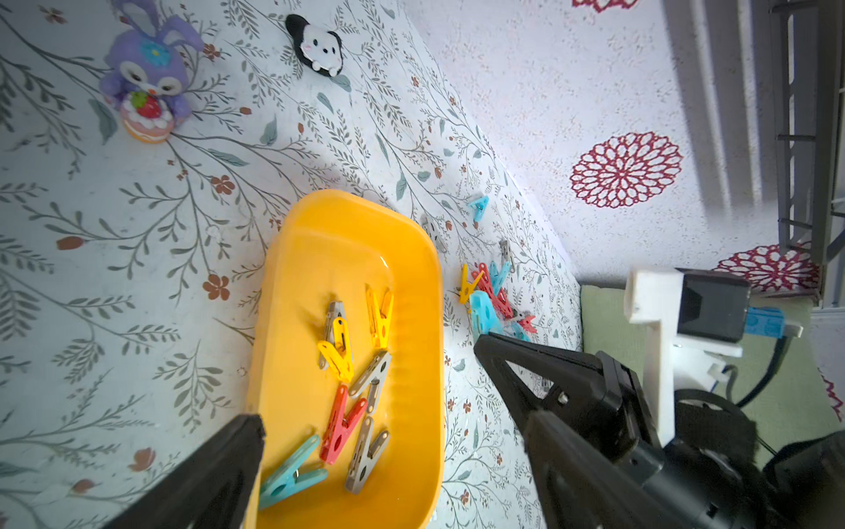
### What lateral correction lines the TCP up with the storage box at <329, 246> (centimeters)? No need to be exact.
7 to the left

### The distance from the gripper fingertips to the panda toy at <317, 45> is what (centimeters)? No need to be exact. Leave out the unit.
34

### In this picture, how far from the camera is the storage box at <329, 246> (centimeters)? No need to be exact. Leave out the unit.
28

